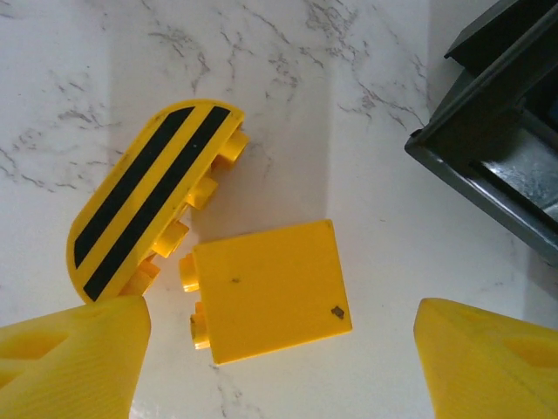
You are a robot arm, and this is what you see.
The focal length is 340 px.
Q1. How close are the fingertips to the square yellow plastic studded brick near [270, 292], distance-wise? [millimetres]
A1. about 8mm

